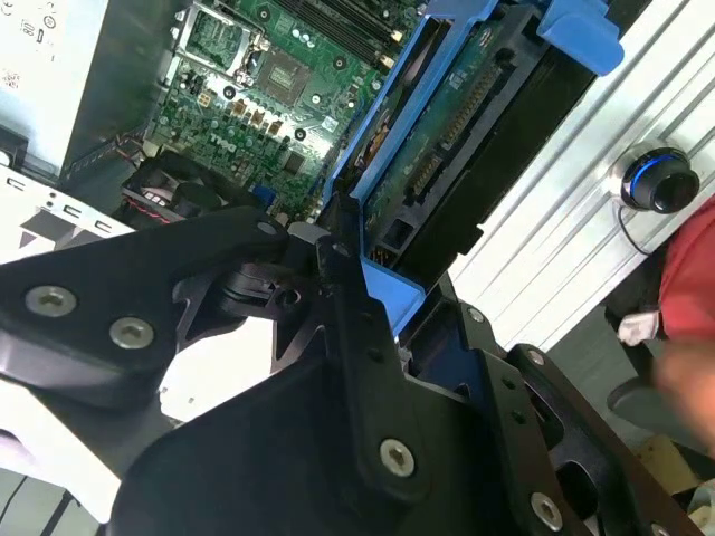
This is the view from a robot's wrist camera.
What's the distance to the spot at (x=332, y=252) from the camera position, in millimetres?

114mm

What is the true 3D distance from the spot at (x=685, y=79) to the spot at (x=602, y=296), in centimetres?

25.0cm

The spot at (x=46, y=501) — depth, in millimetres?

1204mm

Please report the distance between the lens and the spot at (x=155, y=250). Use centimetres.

8.4cm

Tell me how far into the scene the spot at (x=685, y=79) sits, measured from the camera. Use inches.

16.5in

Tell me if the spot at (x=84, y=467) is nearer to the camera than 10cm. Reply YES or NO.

YES

